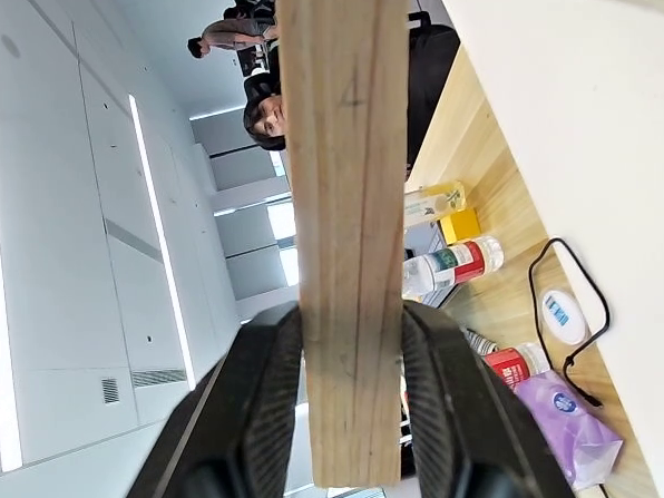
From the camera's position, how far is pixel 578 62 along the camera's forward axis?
0.323 m

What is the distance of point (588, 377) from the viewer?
416mm

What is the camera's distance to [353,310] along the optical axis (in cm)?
9.0

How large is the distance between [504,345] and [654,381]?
30.9cm

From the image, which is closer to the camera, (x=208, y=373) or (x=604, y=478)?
(x=208, y=373)

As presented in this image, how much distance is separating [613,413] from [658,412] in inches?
3.34

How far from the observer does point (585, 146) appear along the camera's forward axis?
33.7 cm

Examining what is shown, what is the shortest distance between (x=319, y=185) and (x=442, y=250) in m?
0.511

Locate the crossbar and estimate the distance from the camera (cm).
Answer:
(344, 206), 8.3 cm

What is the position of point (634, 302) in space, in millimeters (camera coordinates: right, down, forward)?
(301, 53, 321)

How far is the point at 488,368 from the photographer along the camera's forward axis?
0.064 meters

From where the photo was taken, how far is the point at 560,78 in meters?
0.347

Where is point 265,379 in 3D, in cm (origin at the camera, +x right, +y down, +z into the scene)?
(-1.3, 2.6, 6.5)

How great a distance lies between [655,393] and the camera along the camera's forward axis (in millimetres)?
315

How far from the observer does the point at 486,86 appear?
464 millimetres

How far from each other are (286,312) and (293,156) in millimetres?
39

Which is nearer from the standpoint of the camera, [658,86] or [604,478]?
[658,86]
